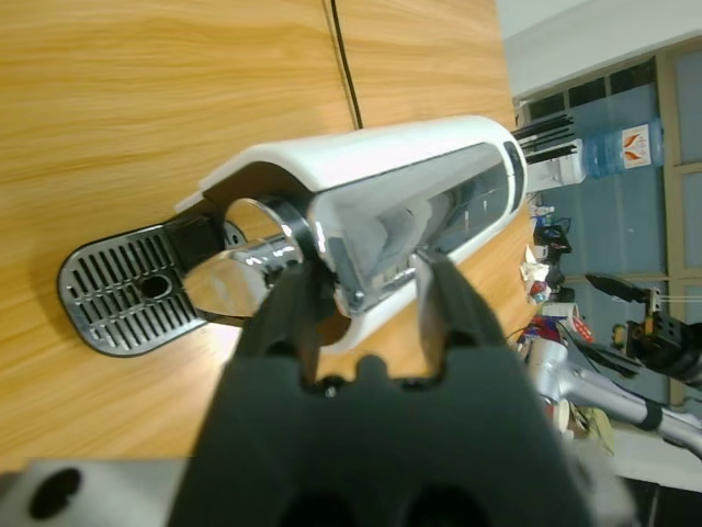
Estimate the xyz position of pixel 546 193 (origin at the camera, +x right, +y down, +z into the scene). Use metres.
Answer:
(1.327, -0.640, 2.290)

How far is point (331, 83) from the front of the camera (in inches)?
15.53

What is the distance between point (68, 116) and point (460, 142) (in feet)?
0.876

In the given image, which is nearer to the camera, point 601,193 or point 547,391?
point 547,391

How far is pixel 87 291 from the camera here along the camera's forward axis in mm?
212

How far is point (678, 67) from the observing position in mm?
1676

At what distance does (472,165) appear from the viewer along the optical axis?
0.186m

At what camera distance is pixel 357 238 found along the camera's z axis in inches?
4.93

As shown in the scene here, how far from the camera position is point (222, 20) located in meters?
0.301

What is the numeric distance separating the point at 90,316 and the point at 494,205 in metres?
0.271

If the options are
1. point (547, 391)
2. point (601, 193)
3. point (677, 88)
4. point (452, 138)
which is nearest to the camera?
point (452, 138)

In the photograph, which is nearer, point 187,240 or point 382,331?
point 187,240

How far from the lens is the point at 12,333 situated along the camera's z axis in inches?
8.02

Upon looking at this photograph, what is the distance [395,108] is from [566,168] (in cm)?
196.5

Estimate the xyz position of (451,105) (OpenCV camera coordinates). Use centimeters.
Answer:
(17.0, -32.7, 59.5)

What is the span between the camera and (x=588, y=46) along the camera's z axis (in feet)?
5.673

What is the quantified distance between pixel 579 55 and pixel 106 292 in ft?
8.024

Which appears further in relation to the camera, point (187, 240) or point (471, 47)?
point (471, 47)

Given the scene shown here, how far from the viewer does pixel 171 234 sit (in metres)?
0.239

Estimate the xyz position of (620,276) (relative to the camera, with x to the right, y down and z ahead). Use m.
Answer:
(1.783, -0.058, 2.202)

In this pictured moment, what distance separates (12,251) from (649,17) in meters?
2.492

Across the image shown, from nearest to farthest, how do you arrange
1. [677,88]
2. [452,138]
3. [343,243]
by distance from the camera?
[343,243]
[452,138]
[677,88]

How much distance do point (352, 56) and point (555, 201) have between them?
2342 millimetres
